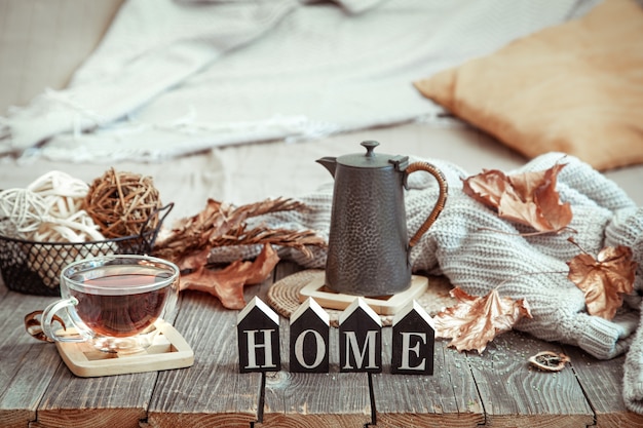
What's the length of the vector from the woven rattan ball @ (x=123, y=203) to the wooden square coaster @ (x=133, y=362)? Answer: 0.24 meters
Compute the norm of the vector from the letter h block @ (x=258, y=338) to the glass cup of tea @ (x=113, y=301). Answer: 0.14 meters
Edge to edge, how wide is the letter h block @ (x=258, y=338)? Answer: 0.04 meters
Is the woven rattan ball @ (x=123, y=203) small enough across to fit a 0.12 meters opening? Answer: yes
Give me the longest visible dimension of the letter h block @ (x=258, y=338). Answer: 0.07 meters
